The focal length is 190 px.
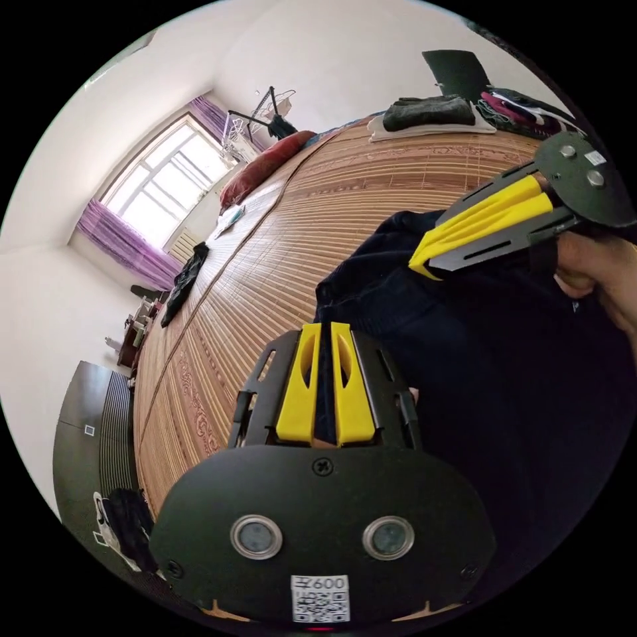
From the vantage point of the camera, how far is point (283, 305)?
345 mm

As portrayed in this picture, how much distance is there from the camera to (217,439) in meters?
0.293

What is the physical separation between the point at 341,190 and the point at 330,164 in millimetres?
186

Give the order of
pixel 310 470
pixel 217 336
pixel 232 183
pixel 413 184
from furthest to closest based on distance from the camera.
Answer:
1. pixel 232 183
2. pixel 217 336
3. pixel 413 184
4. pixel 310 470

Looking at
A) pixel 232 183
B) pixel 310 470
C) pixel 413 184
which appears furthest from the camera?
pixel 232 183

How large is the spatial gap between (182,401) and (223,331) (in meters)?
0.262

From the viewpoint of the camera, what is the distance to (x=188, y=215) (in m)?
3.603

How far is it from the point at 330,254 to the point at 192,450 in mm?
549

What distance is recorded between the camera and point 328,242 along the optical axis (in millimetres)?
359

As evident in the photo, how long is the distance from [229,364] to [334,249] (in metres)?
0.315

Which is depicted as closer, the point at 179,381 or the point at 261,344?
the point at 261,344

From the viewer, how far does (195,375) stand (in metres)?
0.432

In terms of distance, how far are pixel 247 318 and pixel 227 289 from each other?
0.208 m

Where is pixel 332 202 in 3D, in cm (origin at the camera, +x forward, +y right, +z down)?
(43.1, 2.7, -32.2)

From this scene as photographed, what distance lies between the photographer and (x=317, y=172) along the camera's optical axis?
1.757ft

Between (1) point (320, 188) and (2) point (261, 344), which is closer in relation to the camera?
(2) point (261, 344)

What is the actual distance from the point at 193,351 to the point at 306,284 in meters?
0.430

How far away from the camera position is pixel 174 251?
3776 mm

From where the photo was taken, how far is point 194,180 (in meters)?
3.342

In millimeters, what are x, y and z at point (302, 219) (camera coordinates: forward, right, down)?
(468, -54, -290)

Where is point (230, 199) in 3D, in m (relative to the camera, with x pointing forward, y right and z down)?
(1.204, -0.736, -1.014)

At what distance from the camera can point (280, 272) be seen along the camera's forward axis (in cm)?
40.2

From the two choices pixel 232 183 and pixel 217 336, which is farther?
pixel 232 183
